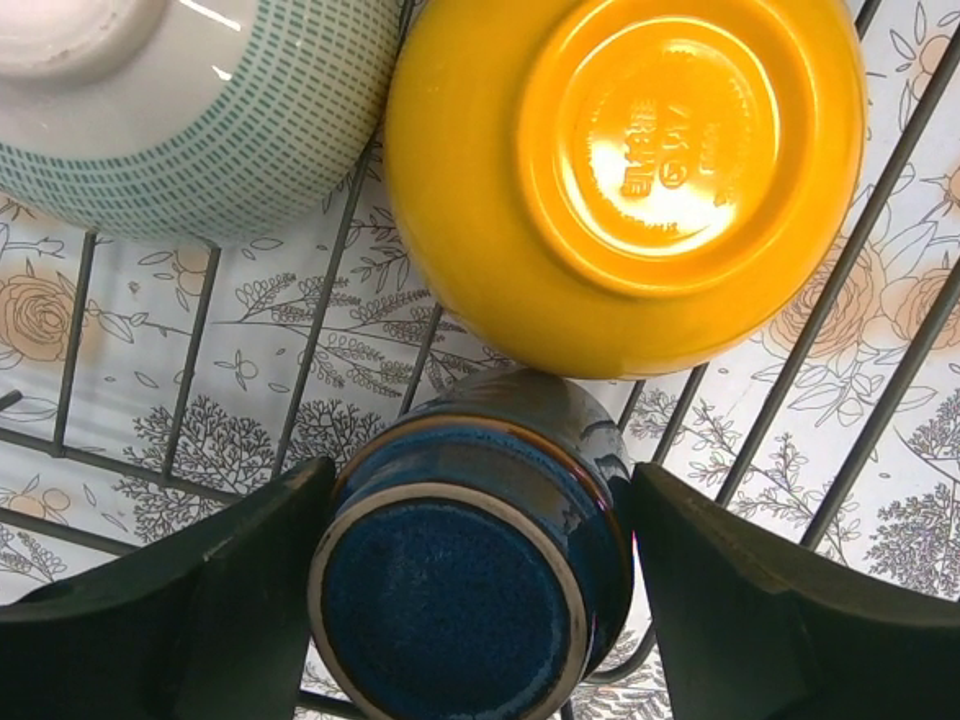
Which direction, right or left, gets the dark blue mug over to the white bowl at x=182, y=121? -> left
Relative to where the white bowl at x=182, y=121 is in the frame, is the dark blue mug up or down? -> down
